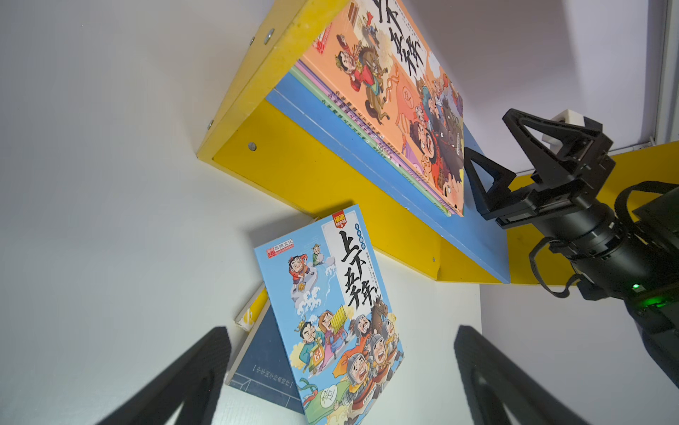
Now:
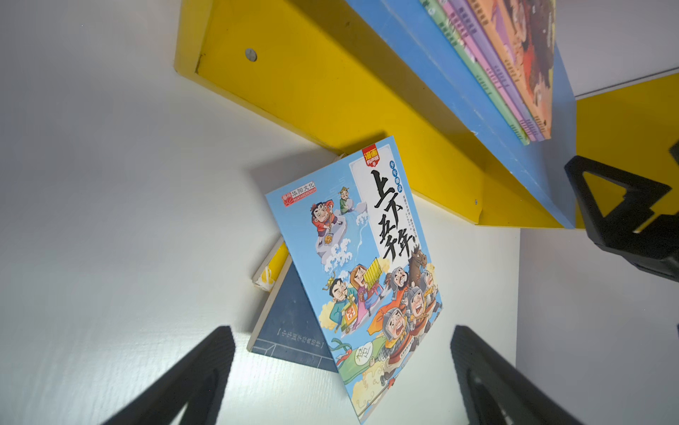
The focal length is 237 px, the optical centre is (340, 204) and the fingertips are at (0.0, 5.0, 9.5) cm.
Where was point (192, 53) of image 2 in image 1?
[212, 146]
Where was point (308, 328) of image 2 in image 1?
[280, 366]
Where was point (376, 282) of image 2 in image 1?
[341, 327]
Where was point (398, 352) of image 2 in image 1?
[361, 398]
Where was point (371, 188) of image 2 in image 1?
[339, 245]
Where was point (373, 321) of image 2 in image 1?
[338, 364]
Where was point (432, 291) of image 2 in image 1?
[393, 339]
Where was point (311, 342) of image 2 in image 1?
[281, 381]
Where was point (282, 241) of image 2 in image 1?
[263, 287]
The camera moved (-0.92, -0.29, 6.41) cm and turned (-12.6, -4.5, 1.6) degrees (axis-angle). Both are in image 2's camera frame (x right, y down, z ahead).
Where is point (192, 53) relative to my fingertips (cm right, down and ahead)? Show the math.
Match in image 1: (212, 146)
Lens distortion: small, but non-square pixels can throw off triangulation
Depth ~ 15.4 cm
Right of the camera ~ -9.6 cm
Down from the camera ~ -9.2 cm
Offset = (right, down, depth) - fingertips = (-9.6, -9.2, 15.4) - (0.0, 5.0, 9.5) = (-9.6, -14.2, 5.9) cm
Between the fingers? no
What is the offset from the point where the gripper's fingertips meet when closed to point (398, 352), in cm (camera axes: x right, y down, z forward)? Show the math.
Match in image 1: (361, 398)
Lens distortion: small, but non-square pixels can throw off triangulation
Depth ~ 27.3 cm
Right of the camera ~ 6.7 cm
Down from the camera ~ 16.0 cm
Offset = (right, down, depth) - fingertips = (6.7, 16.0, 27.3) - (0.0, 5.0, 9.5) = (6.7, 11.0, 17.8) cm
Between the fingers? no
